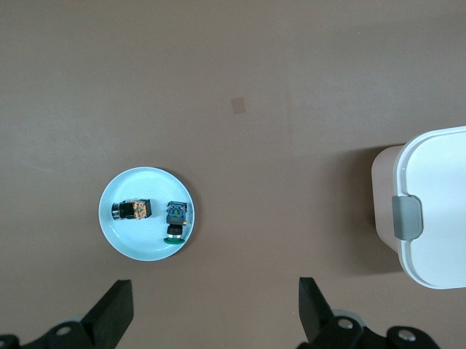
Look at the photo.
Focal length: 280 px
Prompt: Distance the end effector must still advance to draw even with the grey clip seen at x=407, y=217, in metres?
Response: 0.240 metres

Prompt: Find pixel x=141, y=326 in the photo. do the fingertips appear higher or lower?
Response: Higher

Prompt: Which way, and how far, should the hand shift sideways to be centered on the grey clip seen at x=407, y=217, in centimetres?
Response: Right 25.8 centimetres

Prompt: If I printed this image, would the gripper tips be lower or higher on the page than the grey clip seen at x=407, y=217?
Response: Lower

